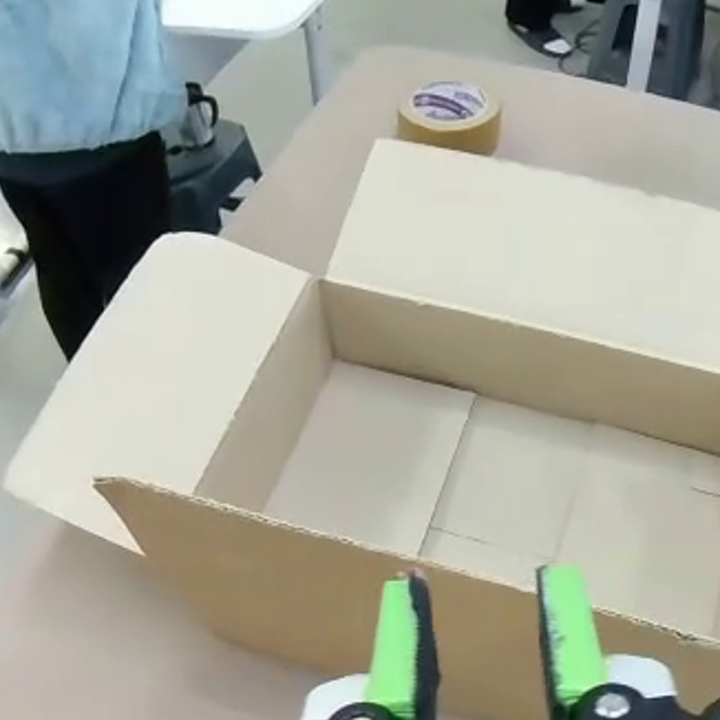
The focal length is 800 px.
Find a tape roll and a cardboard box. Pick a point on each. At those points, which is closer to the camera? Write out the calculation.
Tape roll: pixel (445, 113), depth ≈ 77.9 cm
Cardboard box: pixel (524, 374), depth ≈ 59.9 cm
Compare the depths: 59.9 < 77.9
Answer: cardboard box
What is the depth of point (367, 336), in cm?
61.3
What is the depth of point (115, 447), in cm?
45.6
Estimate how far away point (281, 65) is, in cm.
221.2
